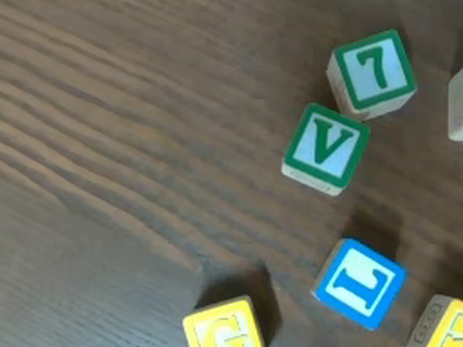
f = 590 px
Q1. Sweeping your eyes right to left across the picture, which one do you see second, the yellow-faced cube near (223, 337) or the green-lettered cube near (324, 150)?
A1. the yellow-faced cube

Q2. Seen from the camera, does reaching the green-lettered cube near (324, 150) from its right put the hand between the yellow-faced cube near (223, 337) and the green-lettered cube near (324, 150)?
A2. no

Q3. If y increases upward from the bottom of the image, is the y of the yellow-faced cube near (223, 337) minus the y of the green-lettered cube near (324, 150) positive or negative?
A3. negative

